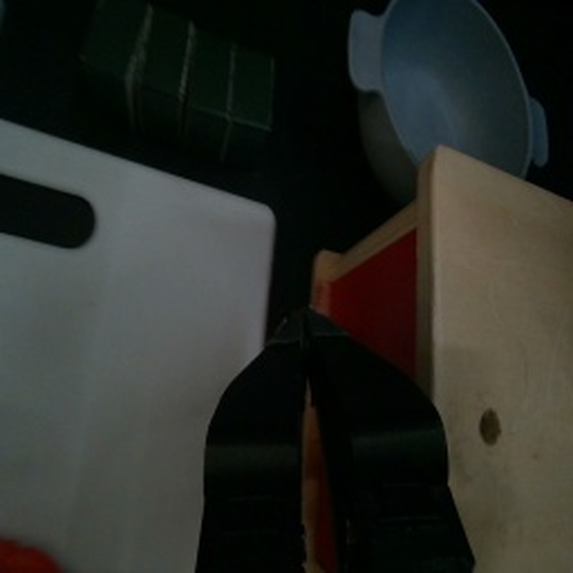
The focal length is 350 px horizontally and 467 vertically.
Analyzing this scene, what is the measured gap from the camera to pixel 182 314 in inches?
8.32

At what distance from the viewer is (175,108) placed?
0.207m

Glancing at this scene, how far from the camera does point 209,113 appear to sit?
0.676 feet

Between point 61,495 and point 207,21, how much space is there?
0.249 m

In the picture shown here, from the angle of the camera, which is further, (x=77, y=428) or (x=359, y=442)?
(x=77, y=428)

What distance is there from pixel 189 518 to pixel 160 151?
16.8 centimetres

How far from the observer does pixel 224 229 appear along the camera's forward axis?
23.0 cm

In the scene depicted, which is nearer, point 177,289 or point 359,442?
point 359,442

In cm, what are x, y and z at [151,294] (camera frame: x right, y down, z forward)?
(-7.9, 0.3, 20.8)

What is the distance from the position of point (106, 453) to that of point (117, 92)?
0.151 meters

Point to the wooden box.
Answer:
[493,271]

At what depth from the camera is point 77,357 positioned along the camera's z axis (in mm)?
189

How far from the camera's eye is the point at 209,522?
6.8cm

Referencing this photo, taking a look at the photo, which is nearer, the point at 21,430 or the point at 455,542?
the point at 455,542

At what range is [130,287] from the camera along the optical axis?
8.06 inches

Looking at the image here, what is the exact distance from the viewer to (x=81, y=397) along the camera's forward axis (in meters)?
0.185

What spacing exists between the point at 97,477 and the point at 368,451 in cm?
16.6

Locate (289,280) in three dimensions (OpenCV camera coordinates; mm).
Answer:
(4, -3, 239)
